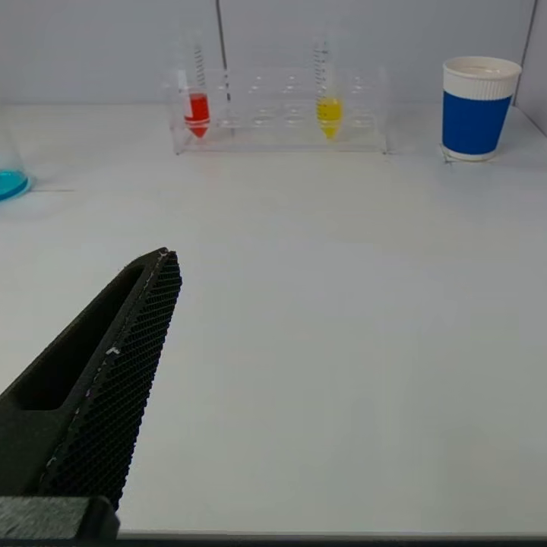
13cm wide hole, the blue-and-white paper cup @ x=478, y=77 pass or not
yes
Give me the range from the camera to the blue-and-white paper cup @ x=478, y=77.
about 46.6cm
